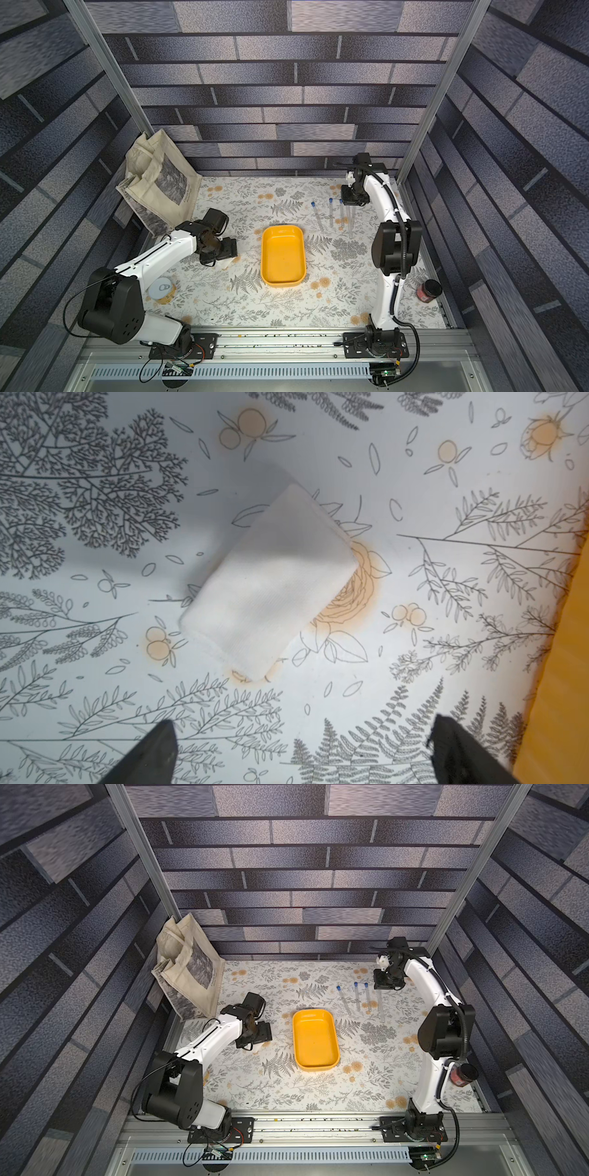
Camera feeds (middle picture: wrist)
up or down, gripper frame, gripper line to the white cloth at (x=272, y=588), how far

up: 0.011 m

What's the camera's distance to the white cloth at (x=272, y=588)?

roughly 0.143 m

